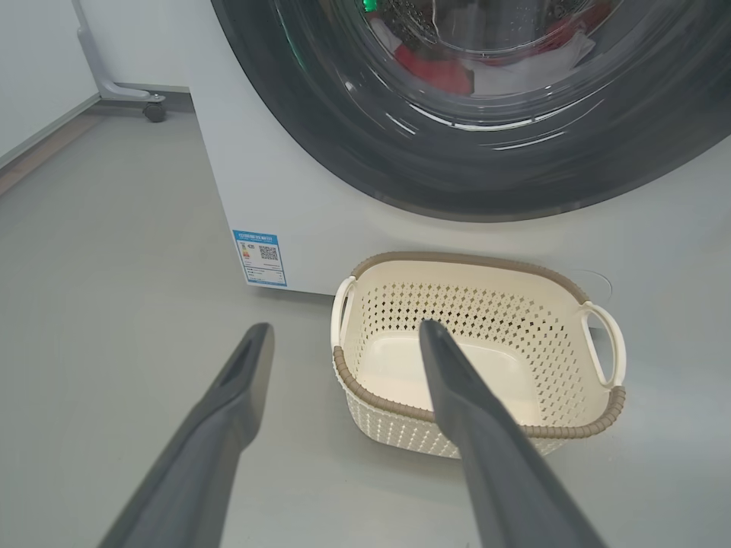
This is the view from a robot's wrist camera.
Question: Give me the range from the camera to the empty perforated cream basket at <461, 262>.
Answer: Approximately 483 mm.

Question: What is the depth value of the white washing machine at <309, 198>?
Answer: 478 mm, roughly.

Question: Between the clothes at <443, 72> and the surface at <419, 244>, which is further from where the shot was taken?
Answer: Looks like the surface at <419, 244>.

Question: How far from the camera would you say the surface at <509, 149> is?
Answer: 389 mm, roughly.

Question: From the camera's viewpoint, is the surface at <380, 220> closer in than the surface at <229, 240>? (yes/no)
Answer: yes

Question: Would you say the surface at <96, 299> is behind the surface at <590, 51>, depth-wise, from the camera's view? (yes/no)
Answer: yes

